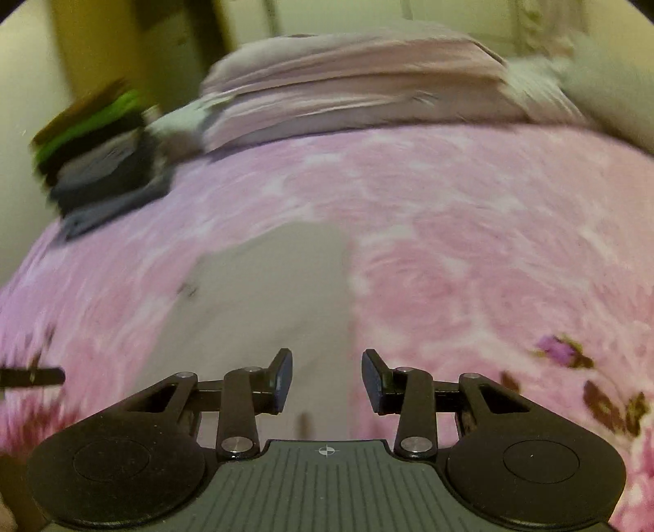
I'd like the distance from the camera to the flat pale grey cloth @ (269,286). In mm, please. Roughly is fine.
314

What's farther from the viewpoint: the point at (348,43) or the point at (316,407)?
point at (348,43)

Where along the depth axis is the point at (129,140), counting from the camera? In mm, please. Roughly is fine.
509

